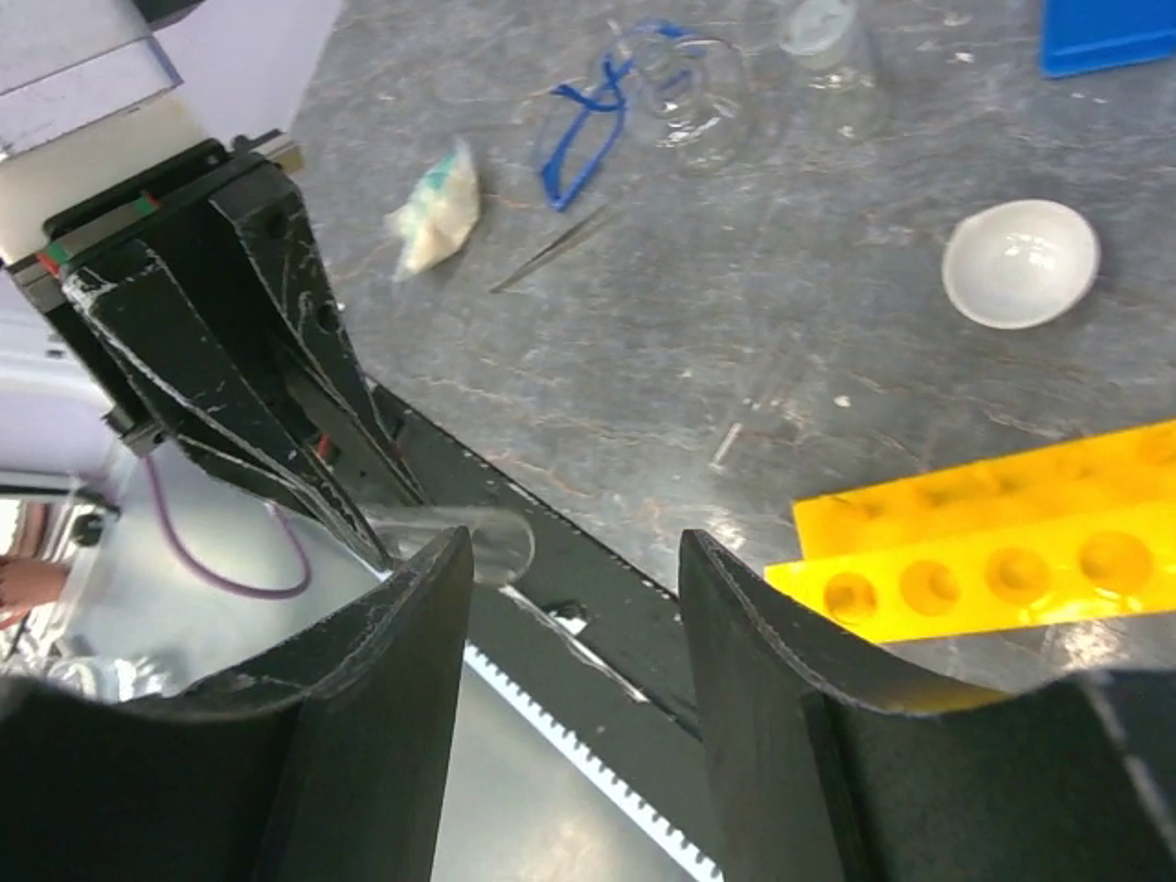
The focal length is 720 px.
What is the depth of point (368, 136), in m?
0.67
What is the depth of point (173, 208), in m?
0.18
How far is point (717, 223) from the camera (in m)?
0.46
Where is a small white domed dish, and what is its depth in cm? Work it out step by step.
Location: (1018, 258)
Edges: (1021, 201), (1021, 327)
Apparent size = 327 - 201 = 126 px
Actual size: about 6.4 cm
Distance = focal length * actual size / apparent size = 720 * 6.4 / 126 = 36.6 cm
